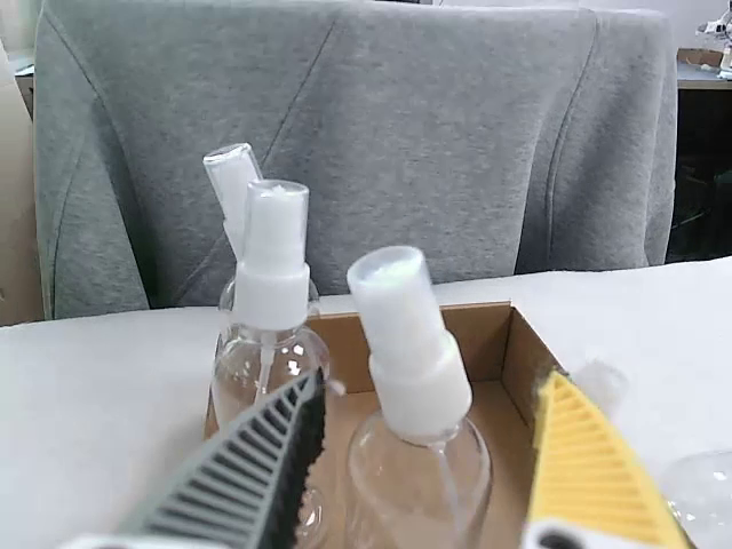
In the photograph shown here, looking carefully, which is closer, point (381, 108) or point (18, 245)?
point (381, 108)

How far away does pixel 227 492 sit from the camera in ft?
0.275

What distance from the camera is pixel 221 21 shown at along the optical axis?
12.62 inches

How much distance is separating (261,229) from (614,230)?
37.6 cm

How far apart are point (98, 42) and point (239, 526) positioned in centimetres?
34.2

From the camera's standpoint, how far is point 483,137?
0.369 m

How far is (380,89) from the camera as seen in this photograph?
34.1 centimetres

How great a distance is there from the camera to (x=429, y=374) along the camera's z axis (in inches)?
4.77

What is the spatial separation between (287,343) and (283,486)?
0.274 ft

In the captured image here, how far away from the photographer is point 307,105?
34.4 centimetres

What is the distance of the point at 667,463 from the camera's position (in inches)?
10.07

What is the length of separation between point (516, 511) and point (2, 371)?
0.297 meters

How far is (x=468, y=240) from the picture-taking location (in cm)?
39.7

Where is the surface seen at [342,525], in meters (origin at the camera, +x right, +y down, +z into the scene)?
(-0.010, 0.107, 0.223)

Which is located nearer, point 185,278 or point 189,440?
point 189,440

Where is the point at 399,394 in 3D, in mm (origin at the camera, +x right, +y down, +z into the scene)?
(8, 29, 125)

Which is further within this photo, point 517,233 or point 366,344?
point 517,233

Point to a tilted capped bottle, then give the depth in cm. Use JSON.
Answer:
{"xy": [418, 458], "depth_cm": 13.3}
